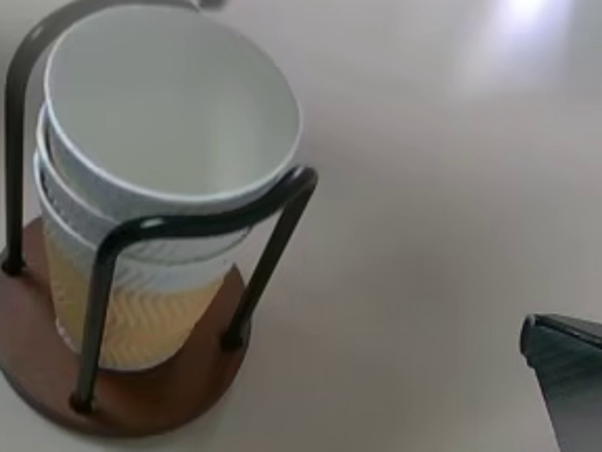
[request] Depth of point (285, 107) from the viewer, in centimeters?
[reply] 23.8 centimeters.
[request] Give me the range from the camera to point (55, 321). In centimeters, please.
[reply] 30.9 centimeters.
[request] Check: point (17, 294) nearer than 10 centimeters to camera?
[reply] No.
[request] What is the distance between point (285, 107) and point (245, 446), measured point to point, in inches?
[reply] 5.4 inches.
